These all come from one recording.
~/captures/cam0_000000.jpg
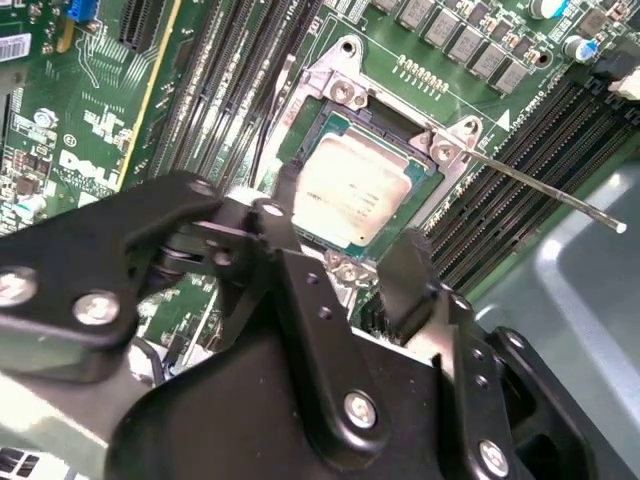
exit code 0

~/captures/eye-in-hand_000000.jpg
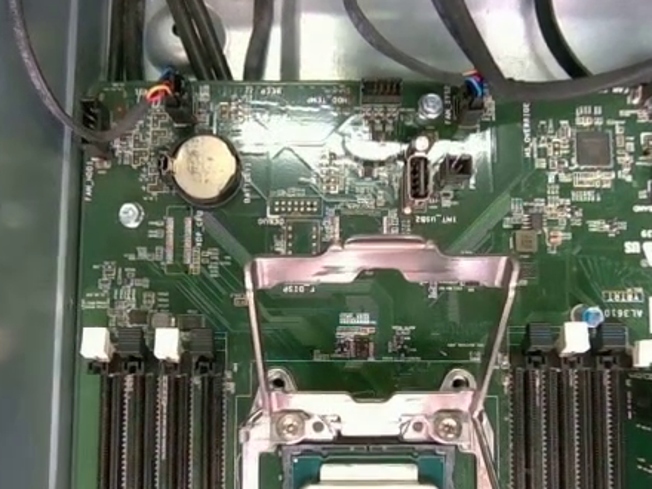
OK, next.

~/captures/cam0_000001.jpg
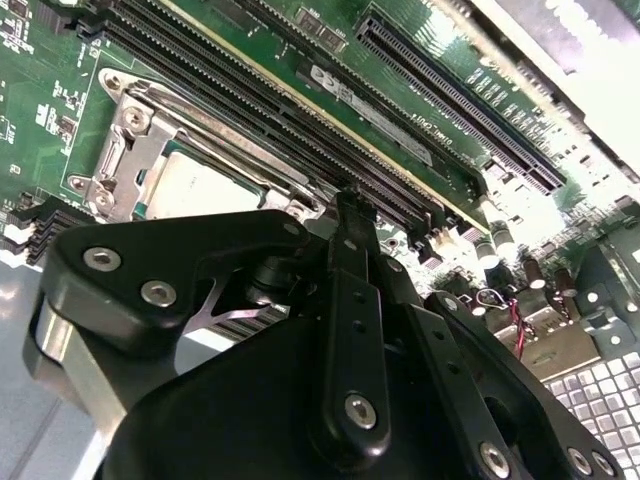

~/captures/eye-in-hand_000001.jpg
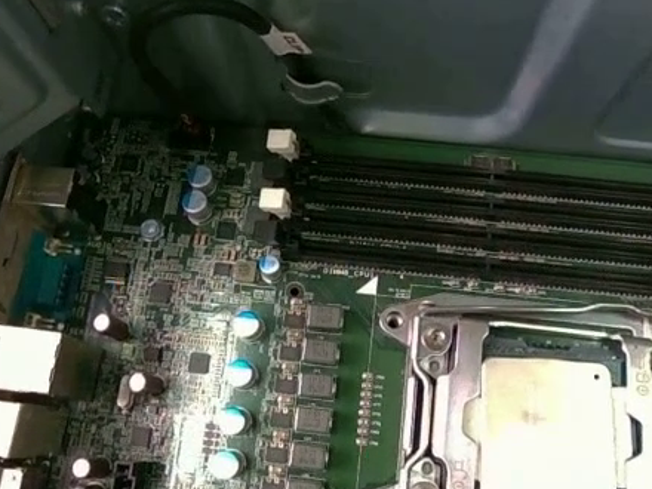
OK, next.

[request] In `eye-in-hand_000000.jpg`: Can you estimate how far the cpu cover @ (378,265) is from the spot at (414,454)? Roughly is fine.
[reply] approx. 57 mm
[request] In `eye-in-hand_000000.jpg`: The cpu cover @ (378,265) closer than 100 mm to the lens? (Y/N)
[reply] N
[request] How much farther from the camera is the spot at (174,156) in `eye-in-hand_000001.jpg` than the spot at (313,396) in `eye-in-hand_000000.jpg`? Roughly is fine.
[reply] 33 mm
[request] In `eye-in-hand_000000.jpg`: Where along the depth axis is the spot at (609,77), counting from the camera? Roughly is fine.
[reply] approx. 183 mm
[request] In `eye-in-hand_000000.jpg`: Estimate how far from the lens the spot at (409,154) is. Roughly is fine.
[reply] approx. 182 mm
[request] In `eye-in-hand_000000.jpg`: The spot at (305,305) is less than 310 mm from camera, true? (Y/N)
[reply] Y
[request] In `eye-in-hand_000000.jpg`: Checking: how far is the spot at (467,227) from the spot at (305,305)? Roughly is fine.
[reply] approx. 56 mm
